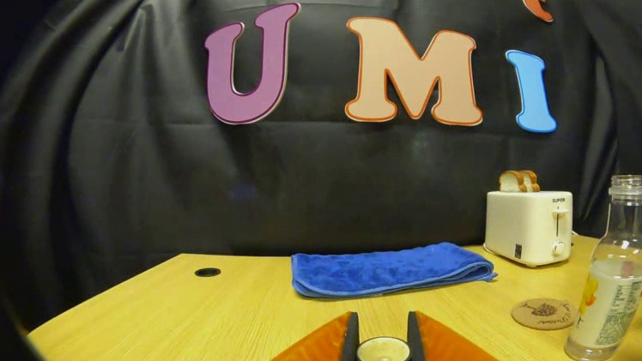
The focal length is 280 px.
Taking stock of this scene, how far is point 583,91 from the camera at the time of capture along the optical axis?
0.530 meters

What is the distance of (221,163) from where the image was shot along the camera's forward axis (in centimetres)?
62.0

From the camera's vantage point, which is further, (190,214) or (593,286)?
(190,214)

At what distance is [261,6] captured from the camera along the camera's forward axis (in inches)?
24.18

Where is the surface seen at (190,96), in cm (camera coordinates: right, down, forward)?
(-34.2, -24.2, 62.1)

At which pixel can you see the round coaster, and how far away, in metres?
(543, 313), 0.200 metres

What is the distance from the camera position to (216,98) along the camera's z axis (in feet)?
2.010

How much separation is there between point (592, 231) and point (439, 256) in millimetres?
613

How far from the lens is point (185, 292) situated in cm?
37.5

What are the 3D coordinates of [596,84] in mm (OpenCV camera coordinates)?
(872, -404, 509)

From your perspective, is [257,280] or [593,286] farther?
[257,280]

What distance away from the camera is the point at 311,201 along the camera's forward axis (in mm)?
612

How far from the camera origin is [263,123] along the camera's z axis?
0.615m

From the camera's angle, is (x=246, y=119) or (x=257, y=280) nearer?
(x=257, y=280)

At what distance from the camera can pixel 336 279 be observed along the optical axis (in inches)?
15.77

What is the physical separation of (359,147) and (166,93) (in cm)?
53.2

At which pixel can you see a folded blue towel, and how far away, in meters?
(389, 268), 0.421 meters

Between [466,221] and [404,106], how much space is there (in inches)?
13.89

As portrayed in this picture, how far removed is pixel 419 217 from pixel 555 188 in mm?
426
